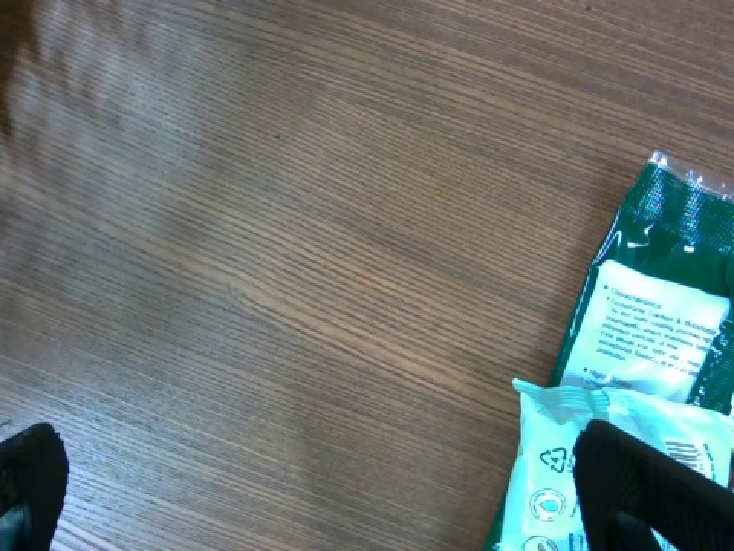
Please indicate whether the gripper jaws are to the right or left of the green packet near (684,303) in the image.
Answer:
left
If the gripper wants to steer clear of the package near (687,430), which way should it move laterally?
Answer:
left
Up or down in the image: which way must the green packet move to reach the package?
Answer:
down
